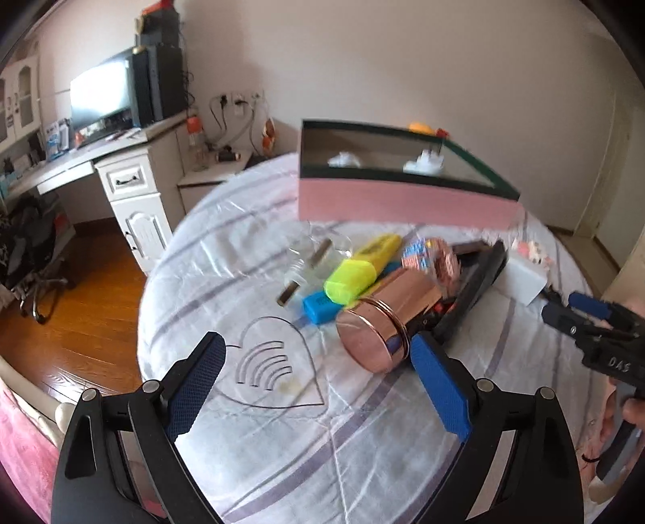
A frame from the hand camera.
How far back from the lens is the spot at pixel [367, 92]?
(A) 200.6 centimetres (B) 103.5 centimetres
B
How far back from the lens is the spot at pixel [192, 233]?
(A) 12.8 centimetres (B) 7.5 centimetres (C) 22.0 centimetres (D) 4.3 centimetres
C
How far back from the lens is the spot at pixel [493, 142]?
(A) 119.2 centimetres (B) 222.7 centimetres
A
How far back from the lens is the spot at pixel [472, 334]?
(A) 10.0 centimetres (B) 15.0 centimetres
B
How far back from the lens is the spot at pixel [139, 120]?
(A) 117.9 centimetres (B) 71.8 centimetres
B
How far back from the lens is the spot at pixel [382, 201]?
(A) 13.6 centimetres (B) 23.3 centimetres (C) 40.0 centimetres (D) 68.7 centimetres
B
Compute the depth of the spot at pixel [298, 258] in camera coordinates.
(A) 8.8 centimetres (B) 13.2 centimetres (C) 5.9 centimetres (D) 19.8 centimetres
D
Please give distance of the spot at pixel [298, 258] from the spot at pixel [382, 201].
(A) 22.3 centimetres (B) 10.4 centimetres (C) 47.8 centimetres (D) 4.8 centimetres
B
